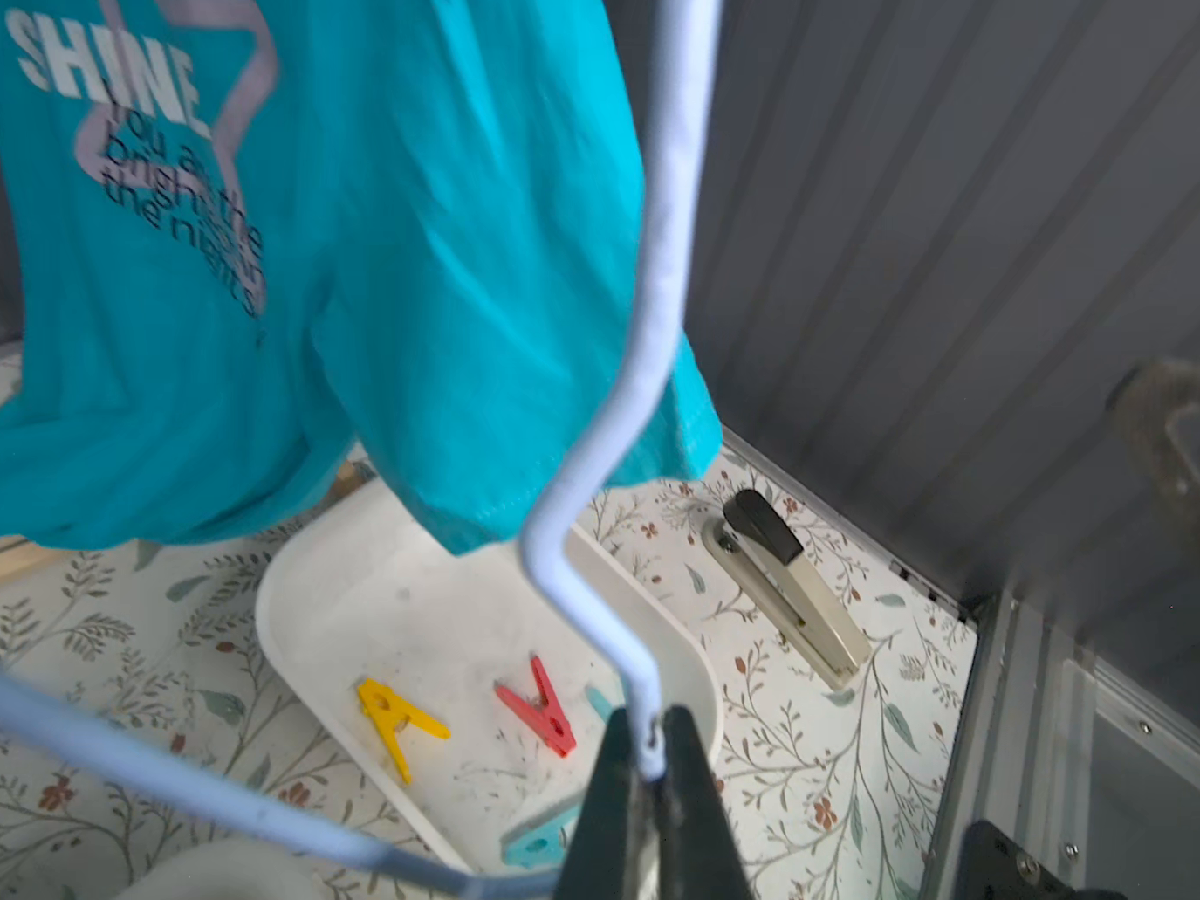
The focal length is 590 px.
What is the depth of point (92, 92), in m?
0.291
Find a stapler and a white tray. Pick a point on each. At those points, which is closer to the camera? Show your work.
Stapler: at (754, 544), depth: about 45.6 cm
White tray: at (411, 616), depth: about 37.1 cm
Compare the depths: 37.1 < 45.6
Answer: white tray
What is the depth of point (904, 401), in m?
0.527
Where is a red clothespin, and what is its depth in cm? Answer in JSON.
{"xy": [545, 718], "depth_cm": 35.1}
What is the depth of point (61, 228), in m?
0.342
